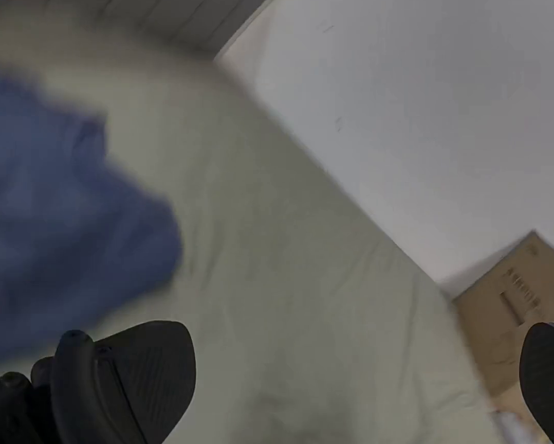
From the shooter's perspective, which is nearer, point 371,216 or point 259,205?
point 259,205

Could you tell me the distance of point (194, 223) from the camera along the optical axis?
450 millimetres

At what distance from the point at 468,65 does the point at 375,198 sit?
0.656 metres

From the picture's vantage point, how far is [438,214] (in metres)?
1.048

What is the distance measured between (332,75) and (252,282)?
2.929 ft

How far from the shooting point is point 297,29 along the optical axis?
99.5cm

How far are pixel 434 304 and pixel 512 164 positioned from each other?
2.119 ft

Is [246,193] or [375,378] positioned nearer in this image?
[375,378]

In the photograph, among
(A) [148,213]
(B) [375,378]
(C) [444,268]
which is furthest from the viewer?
(C) [444,268]

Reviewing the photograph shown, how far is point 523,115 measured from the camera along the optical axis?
2.579 ft

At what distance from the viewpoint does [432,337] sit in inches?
27.48

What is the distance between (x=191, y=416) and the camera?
251 mm

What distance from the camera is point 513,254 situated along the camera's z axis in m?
0.960

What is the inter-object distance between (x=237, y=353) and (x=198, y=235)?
180mm

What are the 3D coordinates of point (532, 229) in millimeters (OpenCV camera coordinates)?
(1074, 68, 918)

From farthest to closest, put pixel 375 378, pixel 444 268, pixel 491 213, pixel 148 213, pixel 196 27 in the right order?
pixel 444 268, pixel 491 213, pixel 196 27, pixel 375 378, pixel 148 213

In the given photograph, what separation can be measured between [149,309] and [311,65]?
1037 millimetres

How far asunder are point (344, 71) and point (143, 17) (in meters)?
0.737

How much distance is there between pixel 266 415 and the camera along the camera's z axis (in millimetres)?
298

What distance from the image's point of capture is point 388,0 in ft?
2.726

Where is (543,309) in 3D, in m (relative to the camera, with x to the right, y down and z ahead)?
(0.823, 0.330, 0.641)

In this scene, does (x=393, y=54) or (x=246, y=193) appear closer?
(x=246, y=193)

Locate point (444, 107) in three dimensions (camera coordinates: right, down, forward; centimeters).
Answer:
(61.3, -42.8, 90.0)
